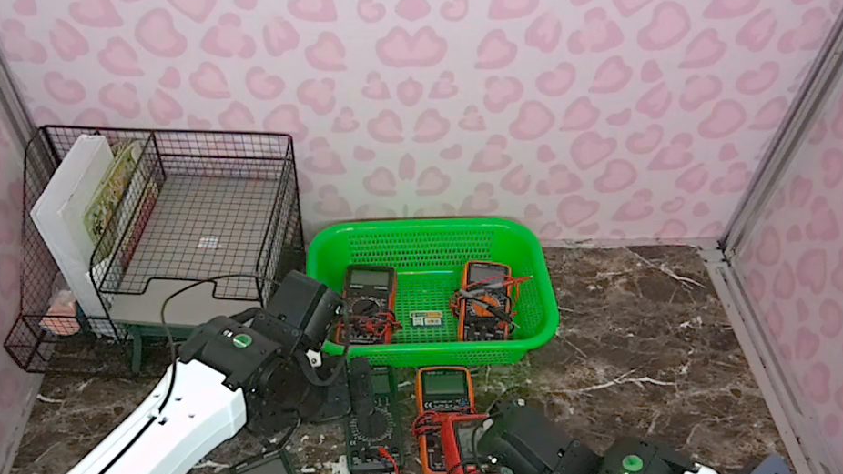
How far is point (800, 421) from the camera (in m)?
1.039
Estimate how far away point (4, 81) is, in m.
0.986
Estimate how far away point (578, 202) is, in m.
1.207
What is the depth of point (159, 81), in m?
1.022
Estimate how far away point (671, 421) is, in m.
1.006
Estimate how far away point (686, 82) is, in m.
1.026
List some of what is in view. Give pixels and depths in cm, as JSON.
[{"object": "black wire mesh rack", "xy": [127, 226], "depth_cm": 98.4}, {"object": "white board in rack", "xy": [60, 213], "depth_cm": 90.6}]
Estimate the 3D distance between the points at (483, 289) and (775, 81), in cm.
53.3
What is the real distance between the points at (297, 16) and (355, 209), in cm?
35.6
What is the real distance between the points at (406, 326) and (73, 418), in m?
0.529
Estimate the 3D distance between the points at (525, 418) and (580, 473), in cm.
6.5
